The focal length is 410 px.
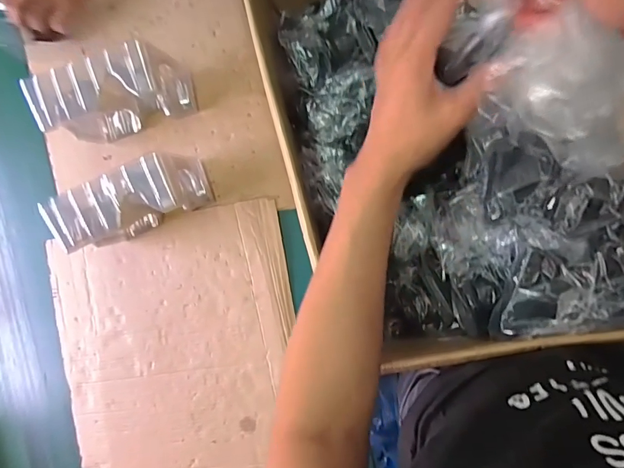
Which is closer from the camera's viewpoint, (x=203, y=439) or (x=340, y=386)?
(x=340, y=386)

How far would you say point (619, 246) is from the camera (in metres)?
0.40

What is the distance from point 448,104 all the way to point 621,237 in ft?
0.83

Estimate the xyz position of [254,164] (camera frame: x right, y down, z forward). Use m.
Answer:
(-0.084, -0.100, 0.601)

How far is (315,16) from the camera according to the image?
53.5 cm

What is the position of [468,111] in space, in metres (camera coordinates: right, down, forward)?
(0.112, -0.088, 0.298)

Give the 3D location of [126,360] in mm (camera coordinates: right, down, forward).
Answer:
(-284, 194, 636)

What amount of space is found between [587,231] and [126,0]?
2.249 ft

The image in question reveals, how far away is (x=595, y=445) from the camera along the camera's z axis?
262 millimetres

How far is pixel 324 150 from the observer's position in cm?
55.1

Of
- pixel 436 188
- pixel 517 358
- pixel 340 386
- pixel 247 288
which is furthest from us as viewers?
pixel 247 288

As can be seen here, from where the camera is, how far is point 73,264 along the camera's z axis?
0.64 meters

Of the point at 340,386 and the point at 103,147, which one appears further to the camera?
the point at 103,147

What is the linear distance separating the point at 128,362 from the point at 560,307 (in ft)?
1.92

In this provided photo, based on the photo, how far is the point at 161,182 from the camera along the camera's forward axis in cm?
48.8

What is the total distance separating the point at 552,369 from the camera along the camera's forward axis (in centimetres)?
38.8

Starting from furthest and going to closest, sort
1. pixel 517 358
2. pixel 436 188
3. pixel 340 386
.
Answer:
1. pixel 436 188
2. pixel 517 358
3. pixel 340 386

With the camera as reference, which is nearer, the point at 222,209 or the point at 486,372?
the point at 486,372

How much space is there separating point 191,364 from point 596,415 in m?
0.51

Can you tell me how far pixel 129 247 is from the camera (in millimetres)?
628

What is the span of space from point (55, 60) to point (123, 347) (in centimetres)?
45.0

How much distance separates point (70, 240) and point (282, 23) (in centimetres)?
38.4

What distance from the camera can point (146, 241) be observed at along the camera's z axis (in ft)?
2.04
